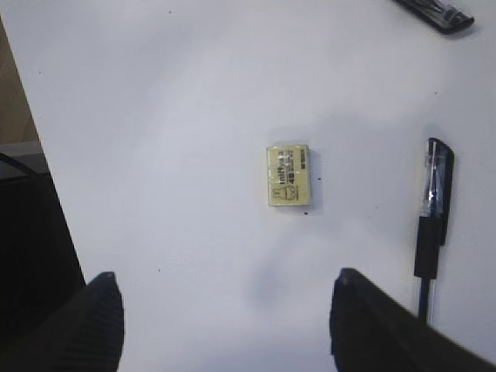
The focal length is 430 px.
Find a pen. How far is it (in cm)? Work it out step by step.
Location: (431, 209)
Edge pixels: (418, 228), (446, 231)
Apparent size = √((446 - 418)² + (231 - 228)²) = 28 px
Real size ≈ 1.3 cm
Distance from the camera = focal length × real size / apparent size = 430 × 1.3 / 28 = 20.0 cm
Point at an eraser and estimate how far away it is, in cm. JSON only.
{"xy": [288, 176], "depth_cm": 22.4}
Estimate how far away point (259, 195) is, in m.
0.241
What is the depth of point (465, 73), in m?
0.215
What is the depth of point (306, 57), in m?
0.238
